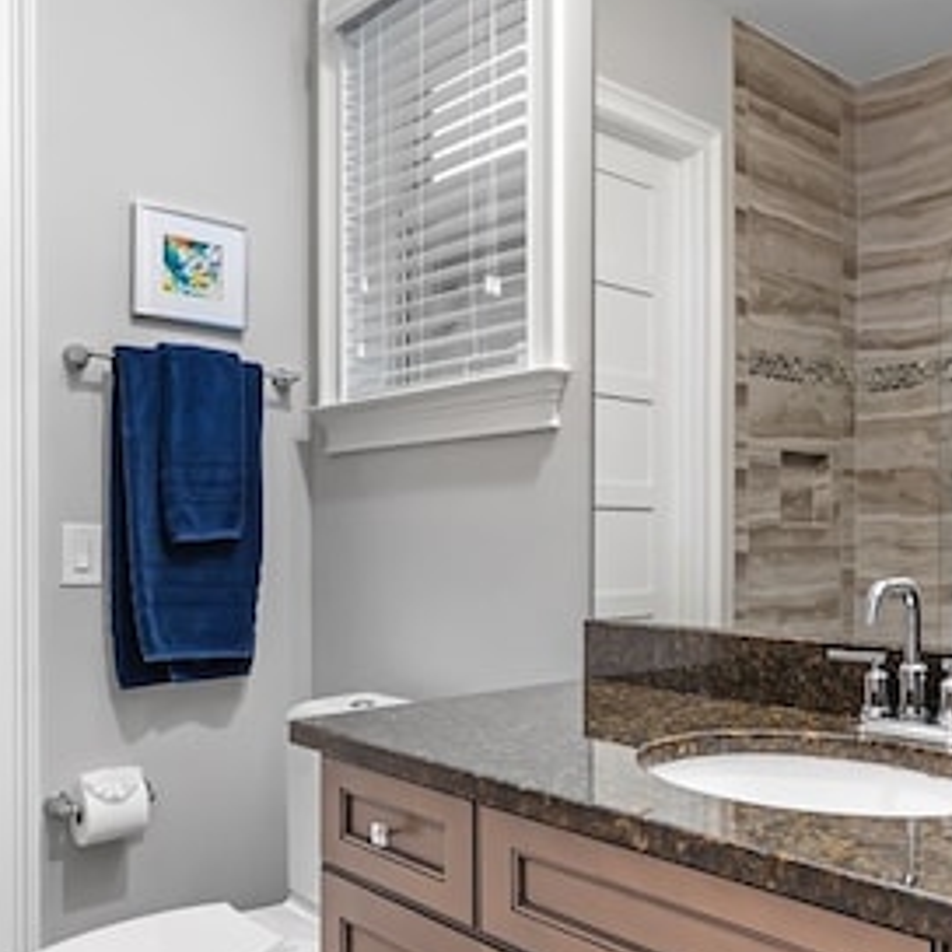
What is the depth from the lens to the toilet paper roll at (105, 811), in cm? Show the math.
Edge pixels: (73, 795), (154, 795)
Actual size across the view ≈ 15.9 cm
Size in the image = 154 - 73 = 81 px
Focal length ≈ 1090 px
Distance from the camera = focal length · actual size / size in the image = 1090 · 15.9 / 81 = 214.0 cm
